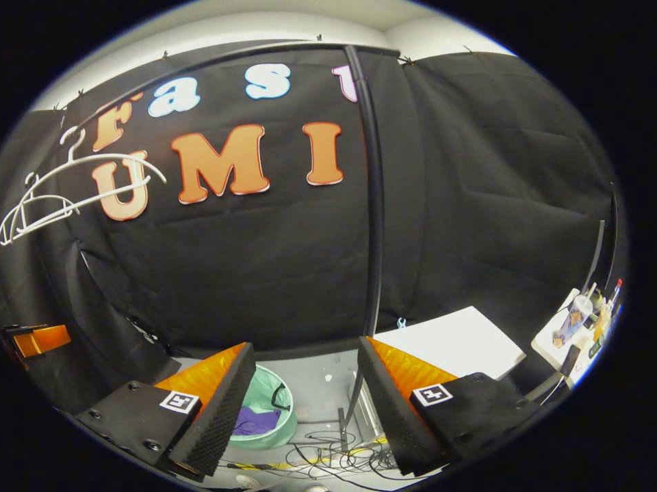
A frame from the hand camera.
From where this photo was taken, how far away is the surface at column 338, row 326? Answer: 50.4 in
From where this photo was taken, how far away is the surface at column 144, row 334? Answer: 35.2 in
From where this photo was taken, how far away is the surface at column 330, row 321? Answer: 48.7 in
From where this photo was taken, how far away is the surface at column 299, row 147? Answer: 32.0 in
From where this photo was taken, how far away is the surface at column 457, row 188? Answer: 37.8 in
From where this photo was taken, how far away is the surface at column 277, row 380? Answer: 24.2 in
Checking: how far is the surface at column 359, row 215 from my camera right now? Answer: 39.6 in
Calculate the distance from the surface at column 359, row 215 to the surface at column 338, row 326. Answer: 30.9 in
